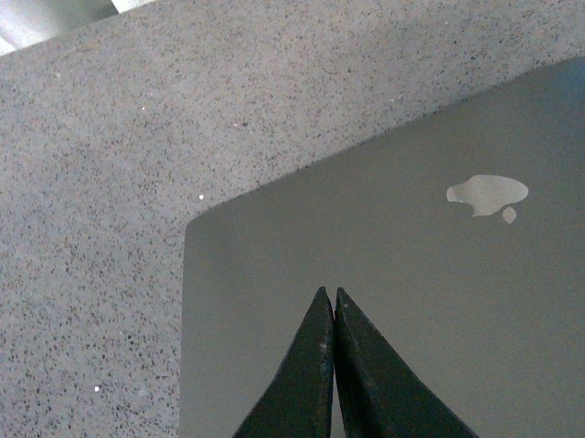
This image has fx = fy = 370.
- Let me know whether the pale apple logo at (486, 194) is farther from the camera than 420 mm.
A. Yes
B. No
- B
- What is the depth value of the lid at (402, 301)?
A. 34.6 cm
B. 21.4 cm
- B
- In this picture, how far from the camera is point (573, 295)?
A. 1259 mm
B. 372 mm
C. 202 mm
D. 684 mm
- C
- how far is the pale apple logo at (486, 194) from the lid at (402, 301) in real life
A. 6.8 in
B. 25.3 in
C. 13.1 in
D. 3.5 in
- D
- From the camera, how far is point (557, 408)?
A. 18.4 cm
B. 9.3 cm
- A
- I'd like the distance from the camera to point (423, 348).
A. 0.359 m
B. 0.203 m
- B
